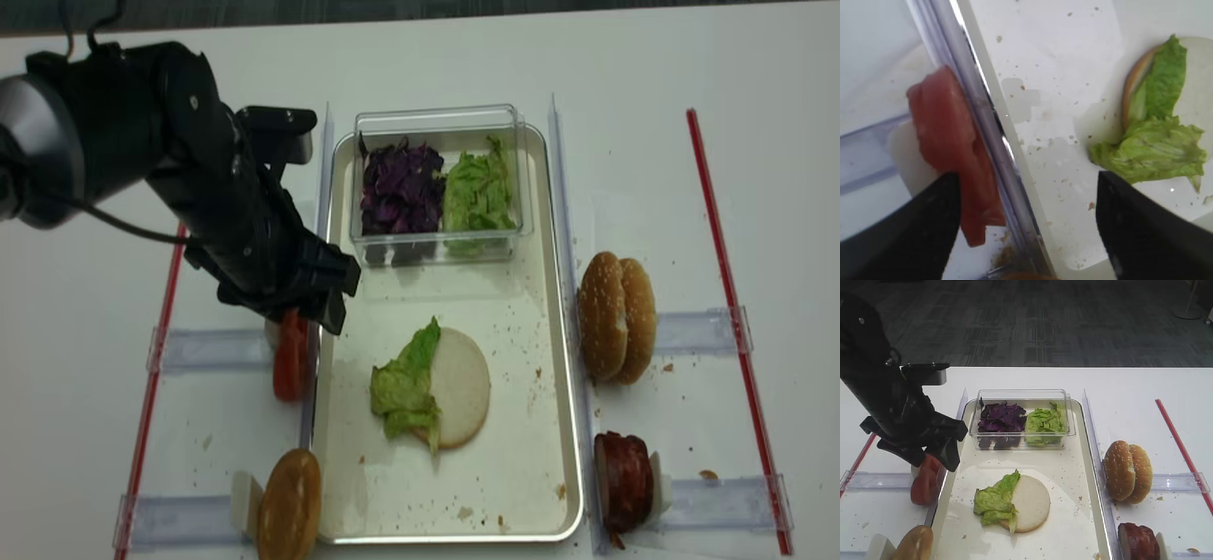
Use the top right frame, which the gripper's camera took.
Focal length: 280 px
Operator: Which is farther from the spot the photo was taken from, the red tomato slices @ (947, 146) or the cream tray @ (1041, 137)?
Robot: The cream tray is the more distant one.
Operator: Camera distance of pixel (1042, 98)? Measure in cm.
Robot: It's roughly 18.9 cm from the lens.
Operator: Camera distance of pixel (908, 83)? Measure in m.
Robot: 0.171 m.
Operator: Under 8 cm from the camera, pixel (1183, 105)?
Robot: no
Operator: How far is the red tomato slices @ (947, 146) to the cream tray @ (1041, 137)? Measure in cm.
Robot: approx 8.7 cm
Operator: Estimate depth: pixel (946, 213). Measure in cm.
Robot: It's 10.2 cm away.
